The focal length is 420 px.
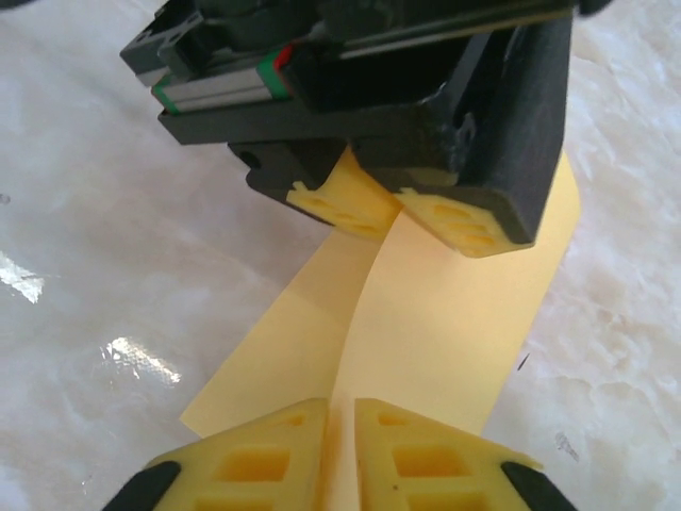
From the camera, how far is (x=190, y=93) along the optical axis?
0.08 m

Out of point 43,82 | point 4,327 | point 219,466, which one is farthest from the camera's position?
point 43,82

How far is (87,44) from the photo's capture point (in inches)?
6.26

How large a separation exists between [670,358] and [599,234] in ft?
0.24

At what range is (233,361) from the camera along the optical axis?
0.468ft

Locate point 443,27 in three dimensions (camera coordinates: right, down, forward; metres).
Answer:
(0.014, -0.031, 0.055)

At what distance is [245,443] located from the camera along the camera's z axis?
6.9cm

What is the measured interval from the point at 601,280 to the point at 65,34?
10.46 inches

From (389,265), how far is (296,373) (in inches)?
2.11

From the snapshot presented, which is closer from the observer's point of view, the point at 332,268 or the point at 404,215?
the point at 404,215

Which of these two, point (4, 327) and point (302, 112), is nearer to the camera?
point (302, 112)

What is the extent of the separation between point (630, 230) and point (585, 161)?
47 millimetres

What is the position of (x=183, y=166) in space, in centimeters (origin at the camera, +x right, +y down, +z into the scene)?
(-5.9, -3.5, 15.7)

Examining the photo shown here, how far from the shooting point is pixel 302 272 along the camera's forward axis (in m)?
0.16

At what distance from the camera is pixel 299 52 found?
0.07 metres

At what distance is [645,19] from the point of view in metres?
0.32

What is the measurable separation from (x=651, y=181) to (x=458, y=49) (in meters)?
0.26

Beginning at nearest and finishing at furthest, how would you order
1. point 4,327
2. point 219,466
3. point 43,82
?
point 219,466 < point 4,327 < point 43,82

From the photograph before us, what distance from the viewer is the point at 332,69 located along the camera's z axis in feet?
0.23

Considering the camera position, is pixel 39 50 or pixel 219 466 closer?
pixel 219 466

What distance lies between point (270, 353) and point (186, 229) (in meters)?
0.05

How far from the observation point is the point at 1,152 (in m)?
0.14

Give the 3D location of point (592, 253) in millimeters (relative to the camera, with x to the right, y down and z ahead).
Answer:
(133, -3, 219)
